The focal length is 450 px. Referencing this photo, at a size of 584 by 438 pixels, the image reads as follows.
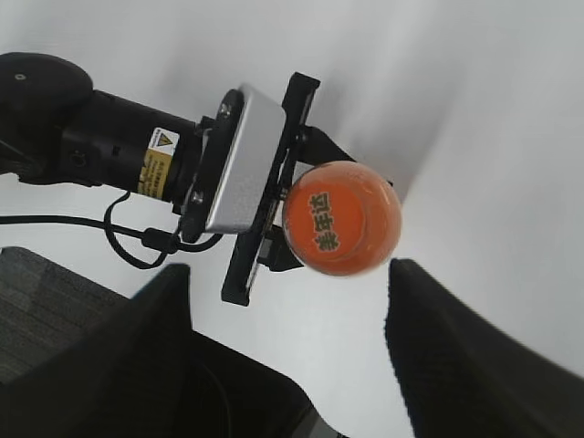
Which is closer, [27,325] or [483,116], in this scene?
[483,116]

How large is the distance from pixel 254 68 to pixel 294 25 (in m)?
0.06

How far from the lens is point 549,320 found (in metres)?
0.37

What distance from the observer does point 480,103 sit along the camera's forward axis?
1.273 ft

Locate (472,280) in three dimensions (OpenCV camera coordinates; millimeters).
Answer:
(152, 67, 385)

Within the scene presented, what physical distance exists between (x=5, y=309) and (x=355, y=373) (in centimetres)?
125.3

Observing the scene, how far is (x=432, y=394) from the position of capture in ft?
0.29

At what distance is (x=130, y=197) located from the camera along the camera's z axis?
450mm

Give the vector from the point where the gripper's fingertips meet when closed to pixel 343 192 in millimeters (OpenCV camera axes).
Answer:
(19, -29, 43)

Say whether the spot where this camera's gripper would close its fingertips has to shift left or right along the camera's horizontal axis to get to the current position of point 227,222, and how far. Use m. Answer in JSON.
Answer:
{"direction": "left", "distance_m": 0.030}

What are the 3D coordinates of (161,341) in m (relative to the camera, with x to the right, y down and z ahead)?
(-0.028, 0.030, 0.097)

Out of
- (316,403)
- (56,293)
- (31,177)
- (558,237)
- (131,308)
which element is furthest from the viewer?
(56,293)

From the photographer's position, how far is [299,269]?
0.41 m

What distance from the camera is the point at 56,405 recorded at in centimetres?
6.2

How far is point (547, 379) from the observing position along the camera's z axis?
0.07m

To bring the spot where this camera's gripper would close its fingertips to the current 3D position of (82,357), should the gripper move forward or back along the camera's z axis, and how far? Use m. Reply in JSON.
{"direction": "back", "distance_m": 0.045}

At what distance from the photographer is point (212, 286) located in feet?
1.41

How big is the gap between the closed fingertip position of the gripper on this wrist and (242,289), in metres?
0.18

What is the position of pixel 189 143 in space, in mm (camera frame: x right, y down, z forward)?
(-62, -35, 265)

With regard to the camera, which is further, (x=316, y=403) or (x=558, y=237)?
(x=316, y=403)

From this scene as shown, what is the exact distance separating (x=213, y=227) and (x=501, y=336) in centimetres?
14.9

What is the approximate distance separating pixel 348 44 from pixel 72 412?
40.1cm

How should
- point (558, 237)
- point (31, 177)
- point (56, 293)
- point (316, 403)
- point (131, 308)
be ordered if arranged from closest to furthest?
1. point (131, 308)
2. point (31, 177)
3. point (558, 237)
4. point (316, 403)
5. point (56, 293)

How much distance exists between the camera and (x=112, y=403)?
0.235 ft

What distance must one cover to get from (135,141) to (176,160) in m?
0.03

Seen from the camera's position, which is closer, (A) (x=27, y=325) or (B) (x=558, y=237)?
(B) (x=558, y=237)

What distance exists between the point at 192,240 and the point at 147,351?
0.440 ft
